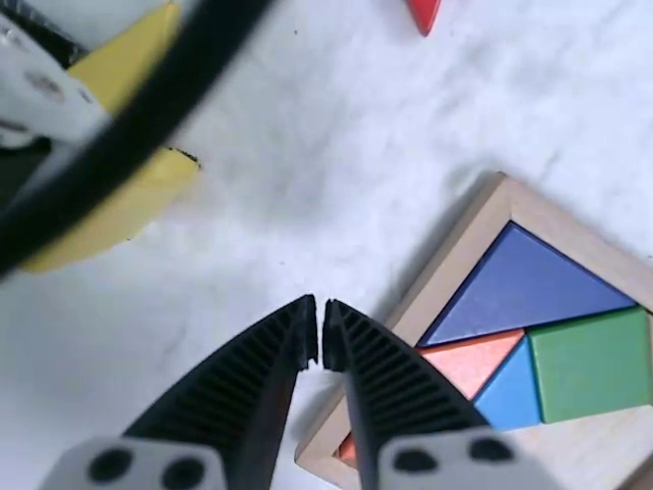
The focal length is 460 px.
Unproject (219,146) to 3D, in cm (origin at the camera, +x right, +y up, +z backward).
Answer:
(-3.1, 2.8, -14.3)

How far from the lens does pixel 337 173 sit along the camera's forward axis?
14.4 centimetres

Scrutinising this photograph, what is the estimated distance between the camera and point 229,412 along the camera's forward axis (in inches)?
3.46

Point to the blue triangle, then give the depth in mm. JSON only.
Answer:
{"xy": [520, 285], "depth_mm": 139}

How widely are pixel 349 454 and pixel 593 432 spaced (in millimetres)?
85

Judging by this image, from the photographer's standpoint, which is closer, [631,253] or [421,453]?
[421,453]

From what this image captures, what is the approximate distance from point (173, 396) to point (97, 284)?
8.3 centimetres

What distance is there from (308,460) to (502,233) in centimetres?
10.4

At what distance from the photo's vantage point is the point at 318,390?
167 mm

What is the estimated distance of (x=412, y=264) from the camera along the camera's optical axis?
0.498 feet

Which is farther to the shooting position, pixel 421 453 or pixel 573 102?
pixel 573 102

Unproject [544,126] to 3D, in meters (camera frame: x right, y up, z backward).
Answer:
(0.066, 0.033, -0.137)

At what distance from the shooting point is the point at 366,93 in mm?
137

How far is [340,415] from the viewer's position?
16.2 cm

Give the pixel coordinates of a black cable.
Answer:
(134,134)

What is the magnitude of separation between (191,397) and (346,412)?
8.2 centimetres

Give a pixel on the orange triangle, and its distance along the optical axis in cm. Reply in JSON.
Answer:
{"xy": [473, 362], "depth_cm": 14.7}

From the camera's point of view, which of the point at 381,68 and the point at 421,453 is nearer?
the point at 421,453

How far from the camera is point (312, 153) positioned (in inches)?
5.61

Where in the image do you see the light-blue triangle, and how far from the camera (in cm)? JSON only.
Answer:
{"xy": [510, 392], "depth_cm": 14.9}

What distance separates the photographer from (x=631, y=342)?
14.2cm
